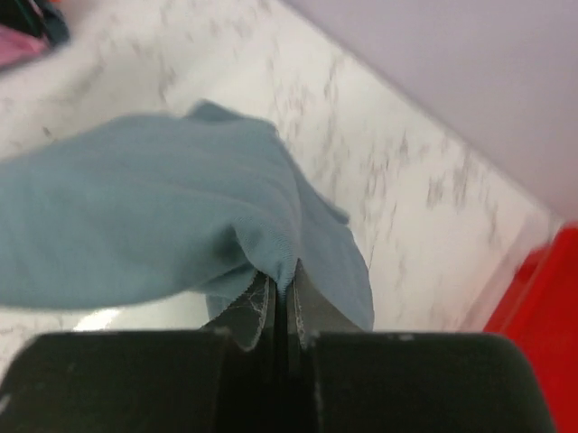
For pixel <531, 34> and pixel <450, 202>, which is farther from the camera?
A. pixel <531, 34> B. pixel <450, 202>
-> B
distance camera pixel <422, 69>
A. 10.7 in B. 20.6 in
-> B
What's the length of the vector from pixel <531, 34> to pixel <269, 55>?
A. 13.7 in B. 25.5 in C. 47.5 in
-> A
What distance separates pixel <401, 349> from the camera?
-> 1.3 in
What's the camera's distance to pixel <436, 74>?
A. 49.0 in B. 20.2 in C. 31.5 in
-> B
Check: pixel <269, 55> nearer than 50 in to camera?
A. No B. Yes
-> B
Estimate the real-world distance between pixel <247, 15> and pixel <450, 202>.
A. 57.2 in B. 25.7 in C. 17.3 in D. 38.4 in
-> C
